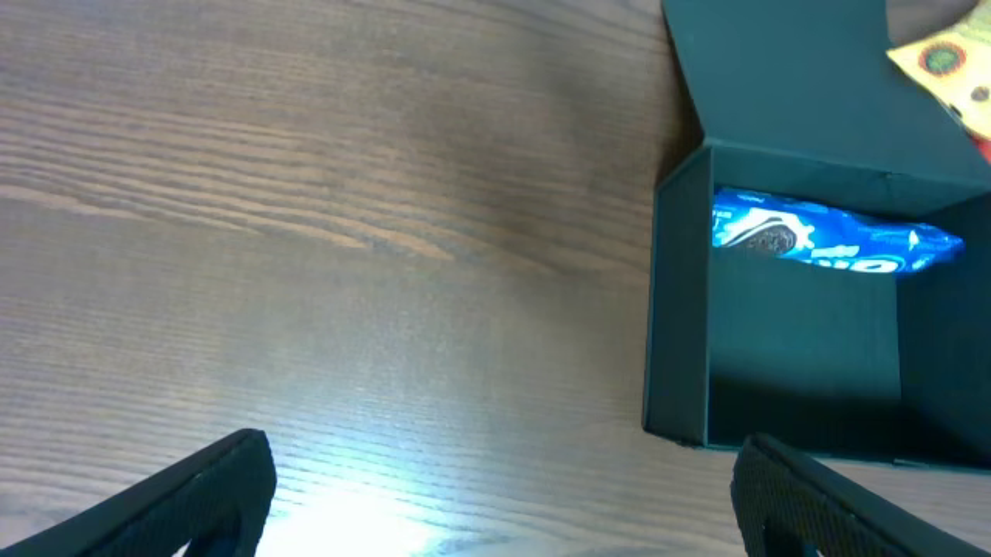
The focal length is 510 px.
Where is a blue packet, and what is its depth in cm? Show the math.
Pixel: (810, 232)
Opposite edges: (830, 266), (840, 211)
Size in pixels = √((840 - 830)² + (266 - 211)²) = 56 px
Physical size ≈ 3.8 cm
Distance = focal length · physical size / size in pixels = 510 · 3.8 / 56 = 34.6 cm
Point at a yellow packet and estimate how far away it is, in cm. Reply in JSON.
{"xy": [945, 61], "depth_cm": 38.6}
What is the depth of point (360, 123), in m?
0.371
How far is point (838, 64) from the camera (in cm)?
38.2
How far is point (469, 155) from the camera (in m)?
0.374
